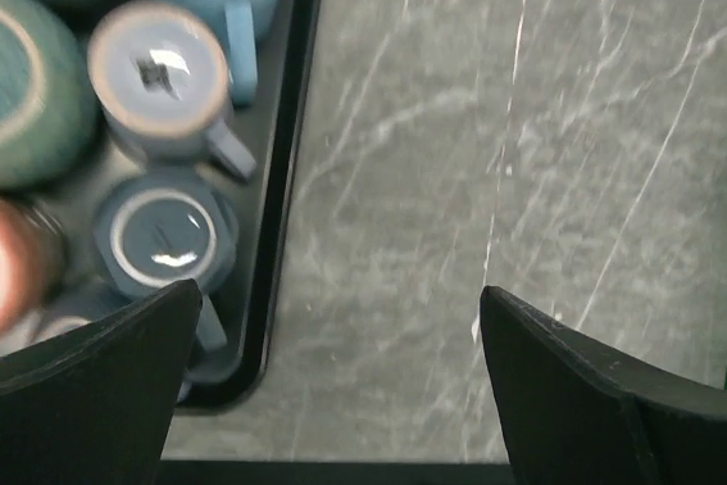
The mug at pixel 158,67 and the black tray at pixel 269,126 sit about 0.114 m from each other.
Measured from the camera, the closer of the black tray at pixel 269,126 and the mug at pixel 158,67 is the mug.
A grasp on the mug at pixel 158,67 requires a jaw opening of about 0.063 m.
